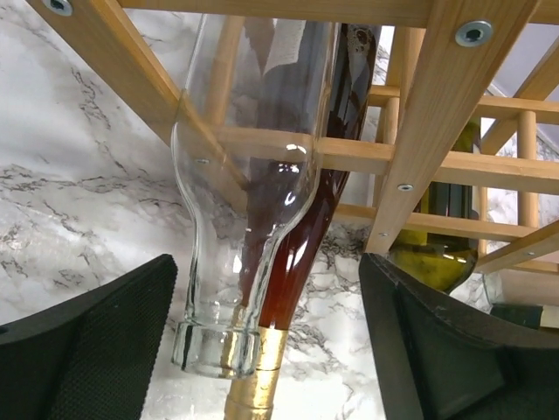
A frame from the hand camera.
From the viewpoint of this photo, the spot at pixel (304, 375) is 326 mm away.
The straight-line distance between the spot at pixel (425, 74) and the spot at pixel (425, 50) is 9 mm.
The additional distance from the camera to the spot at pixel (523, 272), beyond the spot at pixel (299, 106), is 416 mm.
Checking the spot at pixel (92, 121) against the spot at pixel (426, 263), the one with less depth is the spot at pixel (92, 121).
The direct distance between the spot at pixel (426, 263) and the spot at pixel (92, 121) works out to 270 mm.
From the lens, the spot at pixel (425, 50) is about 96 mm away.
